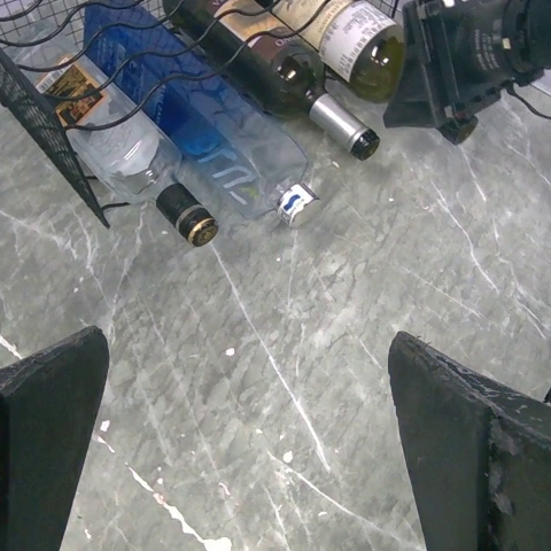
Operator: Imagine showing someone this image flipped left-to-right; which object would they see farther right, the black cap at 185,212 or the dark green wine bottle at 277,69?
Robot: the black cap
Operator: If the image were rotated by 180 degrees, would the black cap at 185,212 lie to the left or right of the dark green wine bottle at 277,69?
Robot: right
